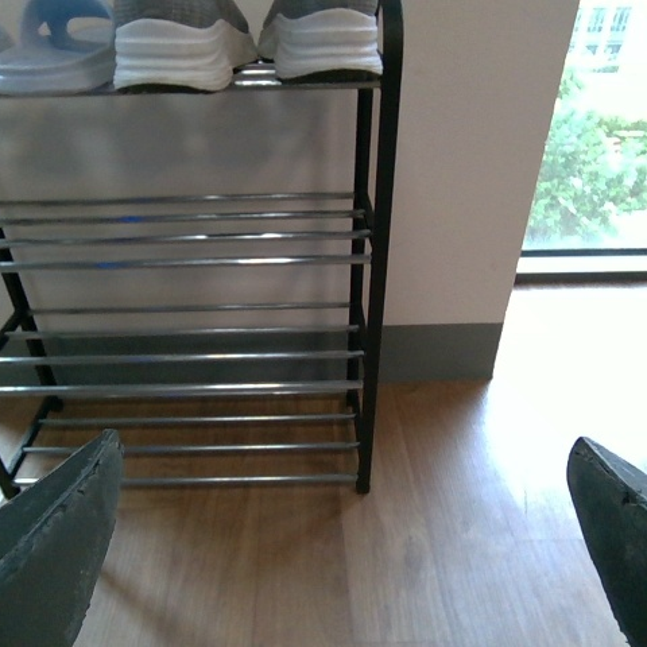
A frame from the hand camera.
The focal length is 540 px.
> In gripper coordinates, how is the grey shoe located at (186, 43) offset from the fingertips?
3.6 in left, 2.2 in up, 14.1 in forward
